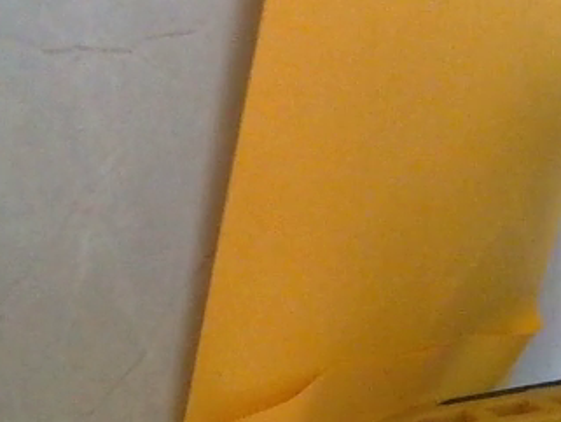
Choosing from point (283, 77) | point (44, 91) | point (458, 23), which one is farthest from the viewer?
point (458, 23)

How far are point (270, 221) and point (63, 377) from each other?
0.106ft

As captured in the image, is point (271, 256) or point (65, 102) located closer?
point (65, 102)

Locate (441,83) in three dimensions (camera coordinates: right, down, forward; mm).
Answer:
(24, -19, 107)

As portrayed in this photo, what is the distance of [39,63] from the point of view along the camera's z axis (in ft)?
0.205

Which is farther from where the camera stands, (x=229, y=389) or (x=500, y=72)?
(x=500, y=72)

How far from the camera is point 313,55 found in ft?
0.284

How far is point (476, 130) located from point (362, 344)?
40mm

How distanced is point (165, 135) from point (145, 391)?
1.26 inches

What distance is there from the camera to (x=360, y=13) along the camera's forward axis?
0.090 m

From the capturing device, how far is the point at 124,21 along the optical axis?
67 mm

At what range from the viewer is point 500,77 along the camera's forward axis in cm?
11.8

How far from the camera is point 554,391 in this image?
0.127m

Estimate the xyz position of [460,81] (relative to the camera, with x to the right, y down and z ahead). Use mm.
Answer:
(28, -20, 110)

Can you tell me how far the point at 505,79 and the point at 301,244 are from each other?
51 millimetres

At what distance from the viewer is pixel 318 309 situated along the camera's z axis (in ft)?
0.333

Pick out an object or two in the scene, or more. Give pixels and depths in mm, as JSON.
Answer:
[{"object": "paper", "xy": [432, 140], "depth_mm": 110}]

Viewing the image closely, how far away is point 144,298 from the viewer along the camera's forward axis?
0.079 m
